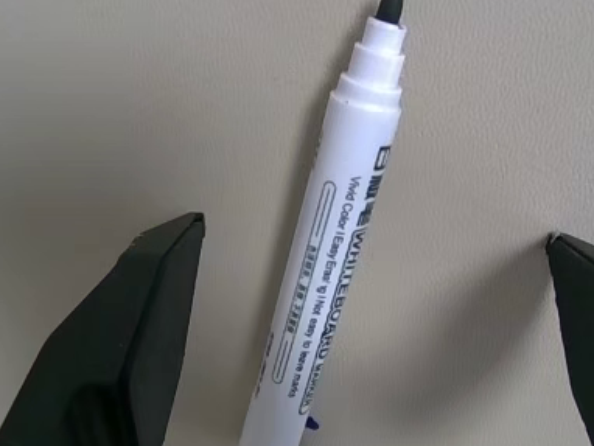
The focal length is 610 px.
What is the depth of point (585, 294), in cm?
10.7
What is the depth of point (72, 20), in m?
0.122
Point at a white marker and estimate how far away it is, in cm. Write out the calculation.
Location: (328, 266)
Edge pixels: (291, 246), (356, 263)
Span in pixels = √((356 - 291)² + (263 - 246)²) = 67 px
Actual span ≈ 1.4 cm
Distance from the camera = focal length × actual span / span in pixels = 610 × 1.4 / 67 = 12.7 cm
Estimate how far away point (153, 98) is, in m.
0.126
